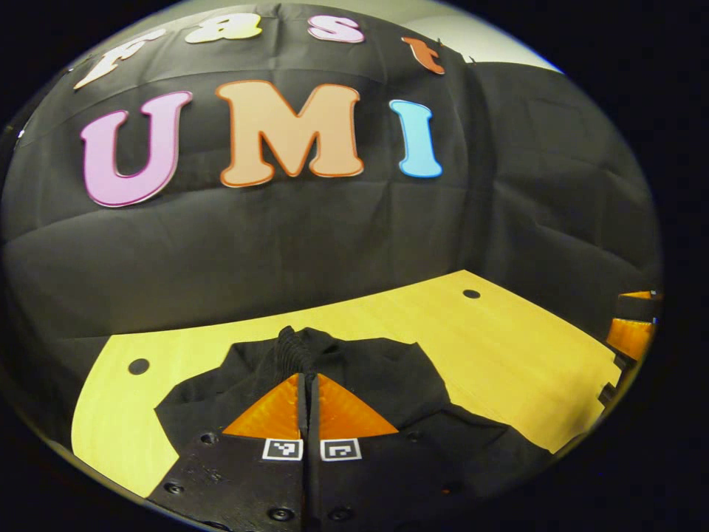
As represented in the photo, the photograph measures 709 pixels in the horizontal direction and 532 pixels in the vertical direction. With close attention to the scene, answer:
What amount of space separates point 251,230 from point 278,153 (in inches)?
7.83

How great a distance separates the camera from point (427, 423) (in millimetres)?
225

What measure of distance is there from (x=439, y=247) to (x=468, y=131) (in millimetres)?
459

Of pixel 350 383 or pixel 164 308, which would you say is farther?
pixel 164 308

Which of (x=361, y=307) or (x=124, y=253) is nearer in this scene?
(x=124, y=253)

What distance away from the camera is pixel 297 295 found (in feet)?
1.84

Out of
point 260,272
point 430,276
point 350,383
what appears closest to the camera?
point 350,383

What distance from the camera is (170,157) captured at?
1.036 ft

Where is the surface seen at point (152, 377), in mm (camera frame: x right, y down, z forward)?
(-343, 230, 250)

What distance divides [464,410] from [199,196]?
0.62 meters

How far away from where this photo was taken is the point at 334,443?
2.50 inches

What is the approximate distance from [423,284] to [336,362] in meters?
0.44

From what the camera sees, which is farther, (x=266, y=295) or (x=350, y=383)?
(x=266, y=295)

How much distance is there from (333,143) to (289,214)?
0.695 feet

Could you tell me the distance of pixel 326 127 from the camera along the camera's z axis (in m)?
0.44

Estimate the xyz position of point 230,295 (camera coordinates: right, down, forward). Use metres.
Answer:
(-0.281, 0.076, 0.474)

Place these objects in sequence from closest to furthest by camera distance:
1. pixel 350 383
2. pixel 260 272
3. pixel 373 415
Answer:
pixel 373 415, pixel 350 383, pixel 260 272

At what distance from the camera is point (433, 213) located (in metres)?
0.63

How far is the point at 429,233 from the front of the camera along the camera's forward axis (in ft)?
2.13

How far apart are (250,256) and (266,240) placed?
0.05 meters

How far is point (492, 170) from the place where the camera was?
0.63 m

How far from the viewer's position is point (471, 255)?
30.40 inches

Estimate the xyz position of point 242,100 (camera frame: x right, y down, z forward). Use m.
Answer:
(-0.210, -0.405, 0.331)
